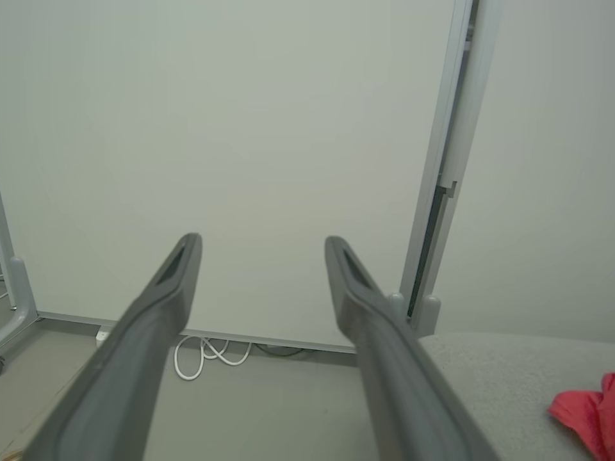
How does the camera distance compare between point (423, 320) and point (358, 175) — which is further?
point (423, 320)

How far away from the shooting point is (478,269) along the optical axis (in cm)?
72.7

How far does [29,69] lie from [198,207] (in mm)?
457

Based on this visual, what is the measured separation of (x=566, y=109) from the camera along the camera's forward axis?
61.1 centimetres

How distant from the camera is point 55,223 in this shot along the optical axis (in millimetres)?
682

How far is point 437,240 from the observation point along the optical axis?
0.70 meters

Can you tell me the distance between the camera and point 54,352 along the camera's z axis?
741 millimetres

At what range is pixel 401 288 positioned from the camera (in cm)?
74.4

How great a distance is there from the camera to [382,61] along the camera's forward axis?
0.58 m

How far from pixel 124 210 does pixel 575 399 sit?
788mm

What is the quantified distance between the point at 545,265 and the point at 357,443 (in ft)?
1.79

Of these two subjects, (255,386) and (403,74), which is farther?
(255,386)

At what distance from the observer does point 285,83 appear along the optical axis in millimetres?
589

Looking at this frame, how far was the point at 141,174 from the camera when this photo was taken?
0.65 metres

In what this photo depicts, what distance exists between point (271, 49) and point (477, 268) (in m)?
0.62

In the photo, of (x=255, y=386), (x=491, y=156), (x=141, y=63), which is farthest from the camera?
(x=255, y=386)

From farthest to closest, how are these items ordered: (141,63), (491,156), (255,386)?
1. (255,386)
2. (491,156)
3. (141,63)

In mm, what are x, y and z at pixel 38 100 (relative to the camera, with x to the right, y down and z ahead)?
(-577, -281, 588)

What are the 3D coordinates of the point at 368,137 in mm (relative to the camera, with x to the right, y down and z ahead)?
(115, -182, 626)

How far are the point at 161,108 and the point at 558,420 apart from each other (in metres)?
0.74

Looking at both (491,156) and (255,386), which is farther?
(255,386)

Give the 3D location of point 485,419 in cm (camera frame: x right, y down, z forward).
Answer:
(17.1, 18.3, 31.9)

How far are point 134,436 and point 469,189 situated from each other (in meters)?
0.71
